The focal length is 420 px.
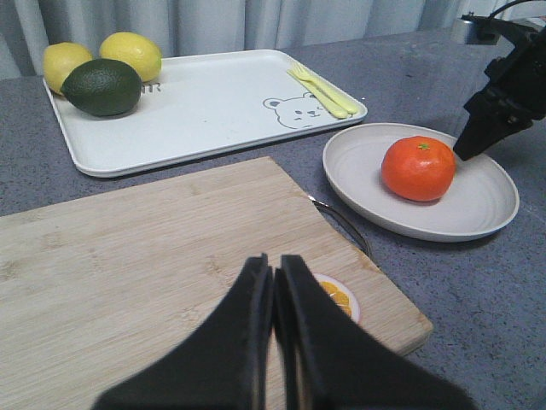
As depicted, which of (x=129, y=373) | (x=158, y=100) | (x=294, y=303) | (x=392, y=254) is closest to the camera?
(x=294, y=303)

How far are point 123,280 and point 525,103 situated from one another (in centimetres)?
40.2

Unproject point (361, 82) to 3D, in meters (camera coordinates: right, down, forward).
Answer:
(0.145, -0.171, 0.694)

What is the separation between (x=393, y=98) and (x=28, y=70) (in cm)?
53.7

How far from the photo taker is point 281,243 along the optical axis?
35.0 cm

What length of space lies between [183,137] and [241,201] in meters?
0.146

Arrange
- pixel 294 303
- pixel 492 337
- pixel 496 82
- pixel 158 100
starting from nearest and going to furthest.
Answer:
1. pixel 294 303
2. pixel 492 337
3. pixel 496 82
4. pixel 158 100

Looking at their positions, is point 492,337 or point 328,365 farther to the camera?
point 492,337

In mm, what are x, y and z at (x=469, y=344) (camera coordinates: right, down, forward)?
(143, 115, 307)

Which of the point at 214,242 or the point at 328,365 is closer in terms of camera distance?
the point at 328,365

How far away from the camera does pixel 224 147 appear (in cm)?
46.9

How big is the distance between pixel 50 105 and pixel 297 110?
0.316 meters

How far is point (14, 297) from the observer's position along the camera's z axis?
0.284 metres

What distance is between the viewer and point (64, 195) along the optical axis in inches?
15.59

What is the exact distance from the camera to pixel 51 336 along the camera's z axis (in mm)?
264

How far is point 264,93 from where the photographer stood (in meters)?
0.614

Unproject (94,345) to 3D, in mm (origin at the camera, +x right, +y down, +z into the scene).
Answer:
(-112, 99, 262)

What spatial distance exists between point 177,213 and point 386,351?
31.5cm

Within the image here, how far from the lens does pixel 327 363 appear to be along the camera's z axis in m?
0.067

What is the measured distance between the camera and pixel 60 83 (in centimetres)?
51.1

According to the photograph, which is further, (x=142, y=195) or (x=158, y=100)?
(x=158, y=100)

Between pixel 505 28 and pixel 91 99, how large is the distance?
449 mm

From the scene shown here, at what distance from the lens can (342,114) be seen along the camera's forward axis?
0.570 metres
